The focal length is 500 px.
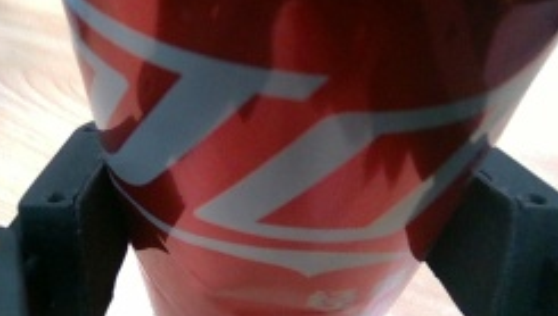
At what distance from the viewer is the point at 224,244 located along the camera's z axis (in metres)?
0.063

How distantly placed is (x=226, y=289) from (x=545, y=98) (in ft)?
0.854

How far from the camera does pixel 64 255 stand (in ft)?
0.227

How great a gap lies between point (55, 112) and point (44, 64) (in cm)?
4.5

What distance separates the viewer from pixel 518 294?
79 millimetres

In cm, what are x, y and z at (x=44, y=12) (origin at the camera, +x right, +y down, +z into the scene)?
(-15.7, -9.8, 31.1)

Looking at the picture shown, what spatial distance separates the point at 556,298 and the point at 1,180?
0.733 ft

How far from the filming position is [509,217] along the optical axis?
76 mm

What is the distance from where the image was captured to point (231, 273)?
6.8cm

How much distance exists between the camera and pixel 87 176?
7.5 centimetres

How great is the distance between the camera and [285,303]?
0.072 metres

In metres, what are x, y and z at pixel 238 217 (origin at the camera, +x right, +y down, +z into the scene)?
(-0.005, 0.007, 0.059)

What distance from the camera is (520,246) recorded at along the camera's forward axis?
7.6cm

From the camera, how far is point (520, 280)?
7.8 cm

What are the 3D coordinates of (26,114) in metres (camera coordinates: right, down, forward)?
(-0.135, -0.023, 0.250)
